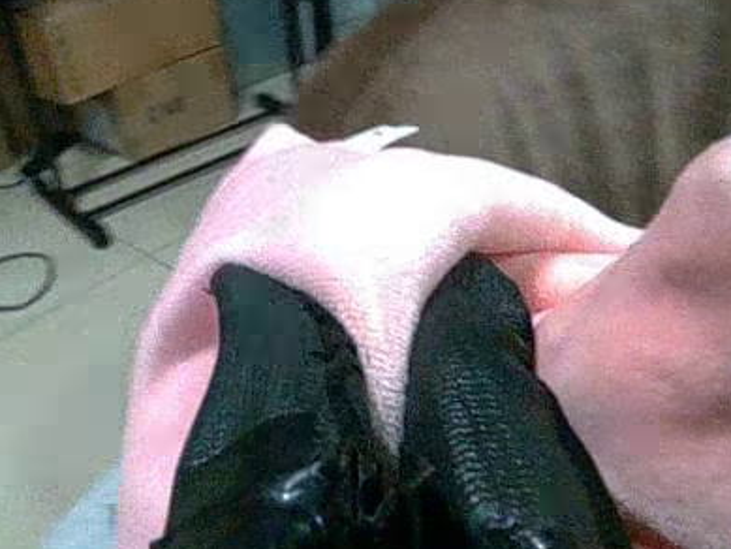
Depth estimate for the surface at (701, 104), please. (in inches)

21.4 inches

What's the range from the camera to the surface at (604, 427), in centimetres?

7.4 centimetres

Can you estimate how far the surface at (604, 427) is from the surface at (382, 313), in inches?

0.9 inches

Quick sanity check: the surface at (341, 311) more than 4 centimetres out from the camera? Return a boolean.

true

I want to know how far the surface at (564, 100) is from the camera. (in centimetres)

54.7 centimetres

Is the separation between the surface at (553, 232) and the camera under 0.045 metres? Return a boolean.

false

